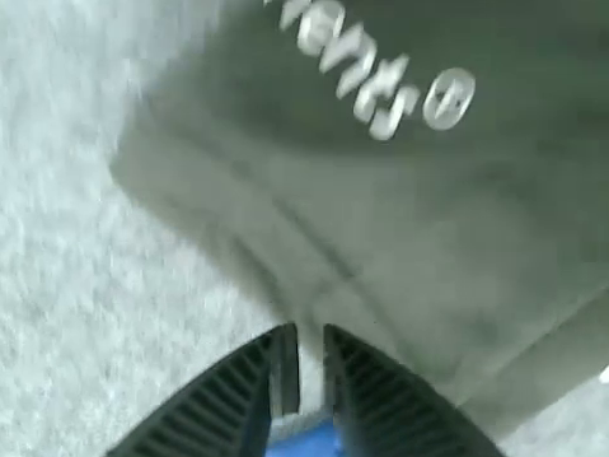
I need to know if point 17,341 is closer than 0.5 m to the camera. Yes
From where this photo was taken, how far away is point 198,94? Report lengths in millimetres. Approximately 199 mm
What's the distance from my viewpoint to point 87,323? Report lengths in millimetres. Approximately 234 mm
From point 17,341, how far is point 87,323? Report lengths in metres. Approximately 0.035 m
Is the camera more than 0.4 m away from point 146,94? No
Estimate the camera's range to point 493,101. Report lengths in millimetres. Approximately 179 mm
